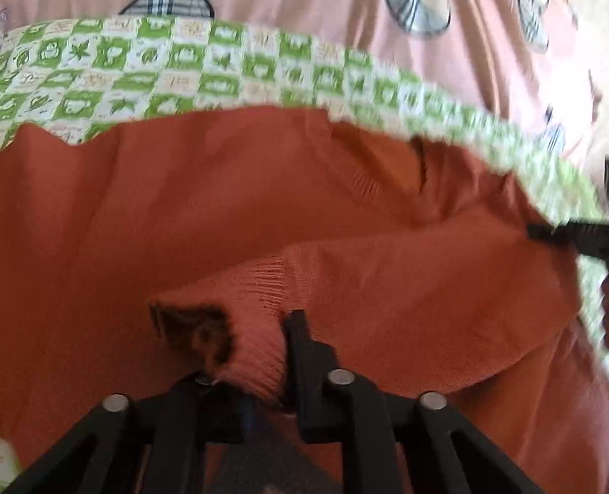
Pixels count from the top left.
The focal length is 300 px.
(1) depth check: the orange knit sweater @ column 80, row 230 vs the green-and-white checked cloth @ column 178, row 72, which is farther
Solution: My answer is the green-and-white checked cloth.
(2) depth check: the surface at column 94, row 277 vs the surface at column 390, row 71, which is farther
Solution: My answer is the surface at column 390, row 71.
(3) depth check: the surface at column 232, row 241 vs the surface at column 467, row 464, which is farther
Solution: My answer is the surface at column 232, row 241.
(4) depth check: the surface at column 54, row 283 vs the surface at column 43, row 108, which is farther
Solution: My answer is the surface at column 43, row 108.
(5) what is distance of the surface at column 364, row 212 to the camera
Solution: Depth: 226 mm.
